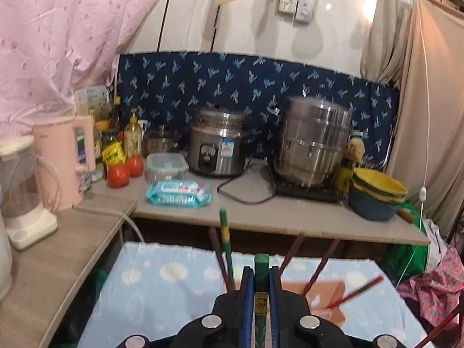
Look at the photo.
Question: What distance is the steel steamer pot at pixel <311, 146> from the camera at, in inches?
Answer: 33.4 in

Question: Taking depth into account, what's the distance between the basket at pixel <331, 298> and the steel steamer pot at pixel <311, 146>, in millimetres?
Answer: 598 mm

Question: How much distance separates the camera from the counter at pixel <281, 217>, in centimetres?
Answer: 78.6 cm

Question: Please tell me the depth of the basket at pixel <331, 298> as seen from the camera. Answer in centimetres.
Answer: 37.9 cm

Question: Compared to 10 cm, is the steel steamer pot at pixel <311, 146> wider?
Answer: Yes

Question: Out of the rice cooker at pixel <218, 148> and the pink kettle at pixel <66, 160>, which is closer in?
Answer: The pink kettle

